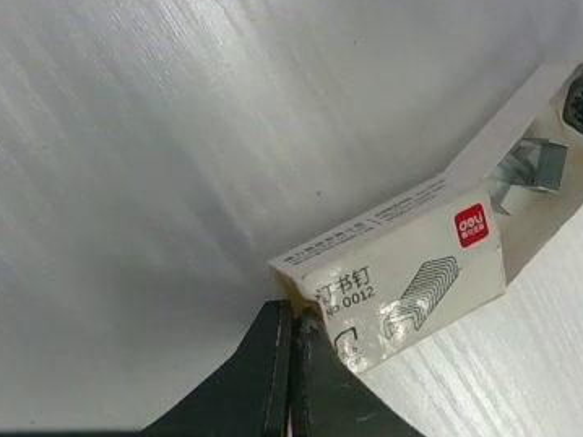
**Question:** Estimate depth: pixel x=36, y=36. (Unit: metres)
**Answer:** about 0.117 metres

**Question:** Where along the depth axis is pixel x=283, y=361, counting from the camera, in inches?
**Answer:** about 4.2 inches

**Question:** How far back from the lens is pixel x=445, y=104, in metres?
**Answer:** about 0.157 metres

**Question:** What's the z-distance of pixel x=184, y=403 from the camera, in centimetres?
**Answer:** about 8.8 centimetres

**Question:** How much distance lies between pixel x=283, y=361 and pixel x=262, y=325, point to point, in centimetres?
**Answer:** about 2.1 centimetres

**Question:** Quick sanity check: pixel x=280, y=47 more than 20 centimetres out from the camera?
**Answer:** no

